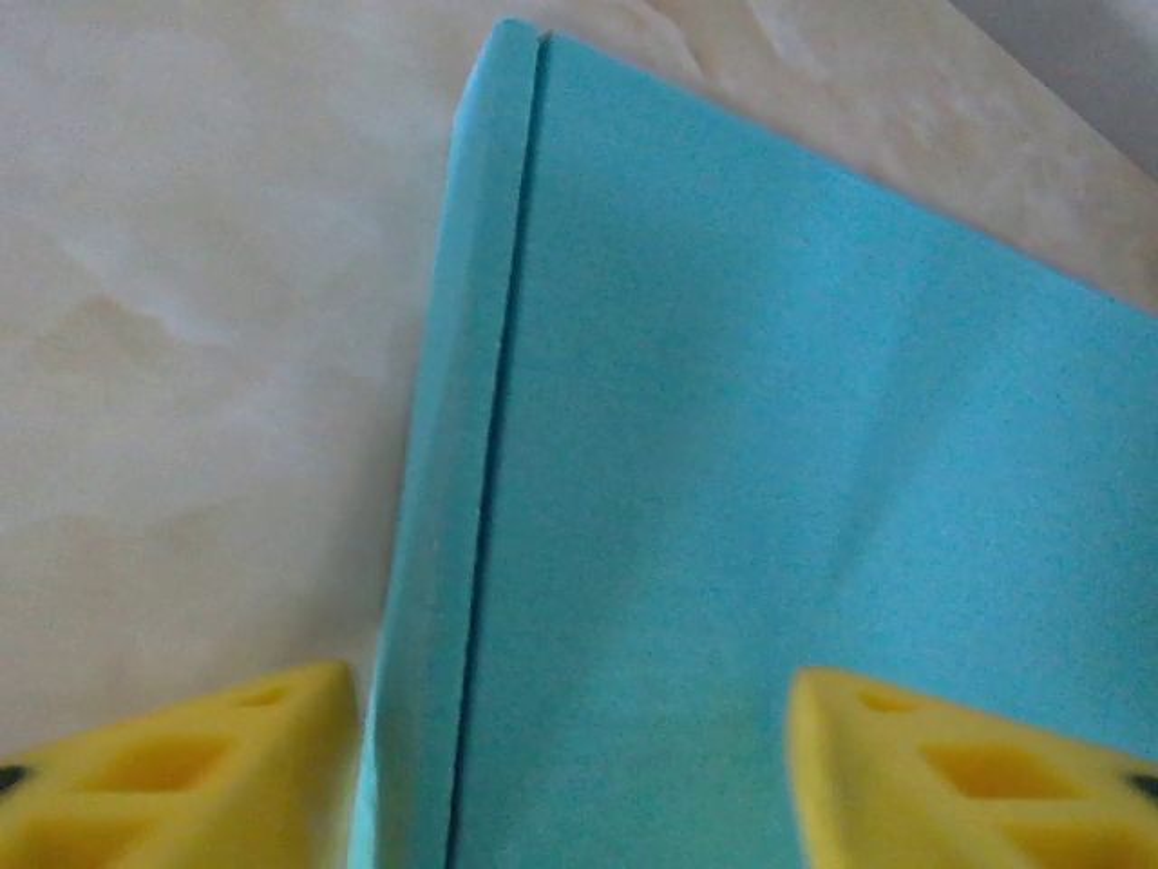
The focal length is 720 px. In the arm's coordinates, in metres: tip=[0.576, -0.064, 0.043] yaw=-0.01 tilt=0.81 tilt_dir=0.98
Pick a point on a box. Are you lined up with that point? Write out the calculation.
Box: at (760, 453)
Where the gripper would land if it went straight down: (537, 690)
Offset right in the image ≈ 0.044 m
Offset up in the image ≈ 0.038 m
Image right, in the arm's axes = (cos(yaw), sin(yaw)) = (cos(-0.01), sin(-0.01)) = (1.000, -0.010)
Image up, in the arm's axes = (-sin(yaw), cos(yaw)) = (0.010, 1.000)
Move = offset right × image right + offset up × image up = 0.044 × (1.000, -0.010) + 0.038 × (0.010, 1.000) = (0.044, 0.038) m
Goal = tip + move = (0.576, -0.064) + (0.044, 0.038) = (0.620, -0.026) m
Distance to move = √(0.044² + 0.038²) = 0.058 m
Lined up (within 0.02 m)? 0.058 ≥ 0.02, so no
